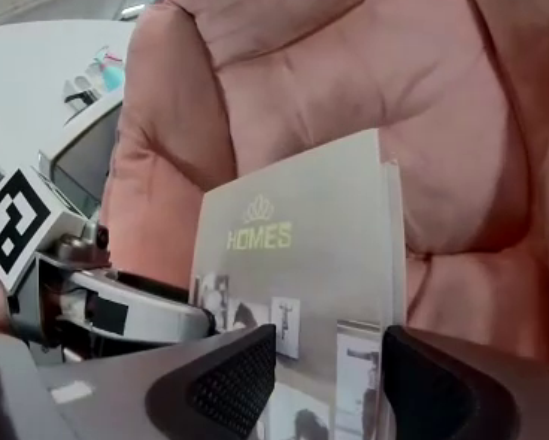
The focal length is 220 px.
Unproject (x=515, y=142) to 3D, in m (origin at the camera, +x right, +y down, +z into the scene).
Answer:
(0.179, -0.062, 0.104)

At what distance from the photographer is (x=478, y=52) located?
0.104m

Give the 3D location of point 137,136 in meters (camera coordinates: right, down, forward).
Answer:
(-0.207, -0.120, 0.317)

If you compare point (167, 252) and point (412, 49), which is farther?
point (167, 252)

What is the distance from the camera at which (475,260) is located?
0.463 feet

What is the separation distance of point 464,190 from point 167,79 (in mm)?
405

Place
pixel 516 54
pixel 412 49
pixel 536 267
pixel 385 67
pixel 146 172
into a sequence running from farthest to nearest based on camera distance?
1. pixel 146 172
2. pixel 385 67
3. pixel 412 49
4. pixel 536 267
5. pixel 516 54

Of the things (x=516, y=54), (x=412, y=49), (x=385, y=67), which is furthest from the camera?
(x=385, y=67)

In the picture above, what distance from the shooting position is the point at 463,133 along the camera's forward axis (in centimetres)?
13.3

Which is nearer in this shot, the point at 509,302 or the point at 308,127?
the point at 509,302

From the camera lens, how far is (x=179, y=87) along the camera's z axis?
0.313m

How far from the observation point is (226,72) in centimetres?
31.0

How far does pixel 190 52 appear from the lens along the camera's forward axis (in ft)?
1.013

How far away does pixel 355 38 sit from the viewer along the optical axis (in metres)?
0.187

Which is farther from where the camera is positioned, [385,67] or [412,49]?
[385,67]

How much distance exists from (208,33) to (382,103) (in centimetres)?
28.0

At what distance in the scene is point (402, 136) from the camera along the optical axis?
180 millimetres

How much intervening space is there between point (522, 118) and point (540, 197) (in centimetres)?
6.2

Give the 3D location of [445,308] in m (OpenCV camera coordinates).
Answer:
(0.138, 0.076, 0.145)

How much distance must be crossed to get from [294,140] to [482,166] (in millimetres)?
212

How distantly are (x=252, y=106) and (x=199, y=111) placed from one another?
0.088 m

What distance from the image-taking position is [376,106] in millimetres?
194

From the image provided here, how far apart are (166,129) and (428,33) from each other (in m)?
0.343
